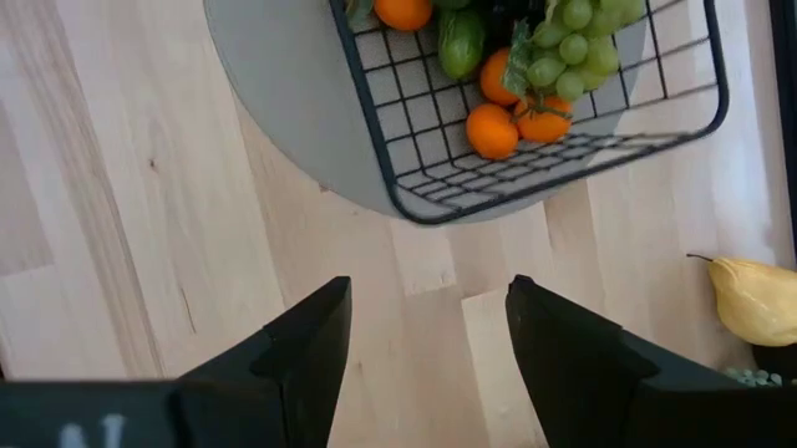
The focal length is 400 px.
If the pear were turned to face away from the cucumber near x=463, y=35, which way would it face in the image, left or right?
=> right
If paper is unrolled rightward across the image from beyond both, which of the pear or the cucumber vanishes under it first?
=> the cucumber
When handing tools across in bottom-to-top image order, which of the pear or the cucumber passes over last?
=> the cucumber
